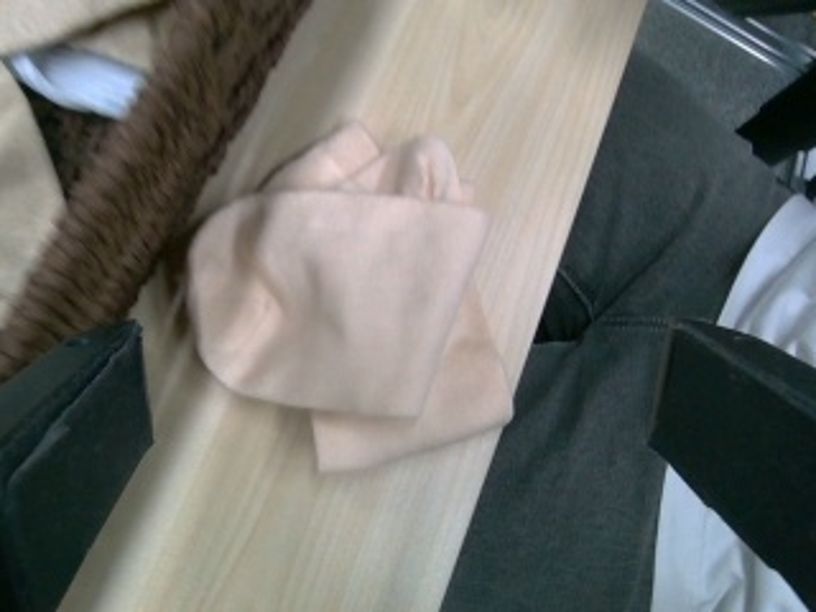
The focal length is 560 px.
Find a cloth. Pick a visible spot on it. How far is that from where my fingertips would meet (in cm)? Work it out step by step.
Where the fingertips would meet: at (394, 343), depth ≈ 11.4 cm
Cloth: at (355, 317), depth ≈ 19.8 cm
Ahead = object depth - fingertip depth = 19.8 - 11.4 = 8.4 cm
Right of the fingertips ≈ -0.7 cm
Down from the fingertips ≈ -0.4 cm
Straight-line distance = sqrt(ahead^2 + right^2 + down^2) = sqrt(8.4^2 + (-0.7)^2 + (-0.4)^2) = 8.4 cm
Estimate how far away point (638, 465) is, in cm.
31.1
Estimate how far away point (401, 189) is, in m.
0.225
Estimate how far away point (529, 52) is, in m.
0.261
